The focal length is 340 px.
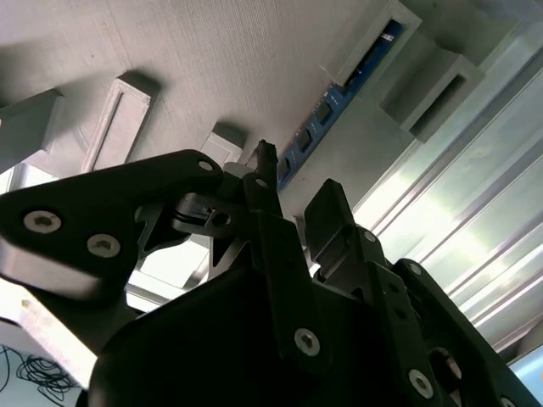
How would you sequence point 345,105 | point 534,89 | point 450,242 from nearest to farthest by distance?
point 345,105, point 534,89, point 450,242

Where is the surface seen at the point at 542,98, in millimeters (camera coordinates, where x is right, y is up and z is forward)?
(134, 50, 164)

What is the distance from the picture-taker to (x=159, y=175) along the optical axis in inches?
3.83

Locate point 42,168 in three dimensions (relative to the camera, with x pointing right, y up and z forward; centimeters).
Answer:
(-12.3, 1.8, 18.0)

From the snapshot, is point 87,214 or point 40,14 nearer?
point 87,214

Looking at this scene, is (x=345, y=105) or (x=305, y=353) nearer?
(x=305, y=353)

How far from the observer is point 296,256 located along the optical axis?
0.089 meters

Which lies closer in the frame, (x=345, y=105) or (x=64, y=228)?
(x=64, y=228)

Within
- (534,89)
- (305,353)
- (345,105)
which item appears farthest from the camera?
(534,89)

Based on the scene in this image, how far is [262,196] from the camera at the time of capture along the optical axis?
11.4cm

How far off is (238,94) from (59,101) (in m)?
0.087

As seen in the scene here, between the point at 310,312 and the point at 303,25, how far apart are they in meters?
0.121

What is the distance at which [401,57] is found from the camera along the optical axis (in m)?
0.149

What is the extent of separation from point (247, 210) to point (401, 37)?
85mm

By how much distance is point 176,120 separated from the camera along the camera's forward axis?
0.165 metres

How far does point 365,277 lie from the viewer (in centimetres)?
10.0

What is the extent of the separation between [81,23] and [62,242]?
121 mm

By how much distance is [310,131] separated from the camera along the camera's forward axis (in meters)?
0.150

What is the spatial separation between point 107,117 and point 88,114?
20mm

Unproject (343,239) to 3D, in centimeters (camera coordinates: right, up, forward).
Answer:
(2.7, -1.4, 12.5)

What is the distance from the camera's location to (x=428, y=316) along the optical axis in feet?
0.343

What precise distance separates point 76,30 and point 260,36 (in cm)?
8.0

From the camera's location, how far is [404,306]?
9.0 centimetres
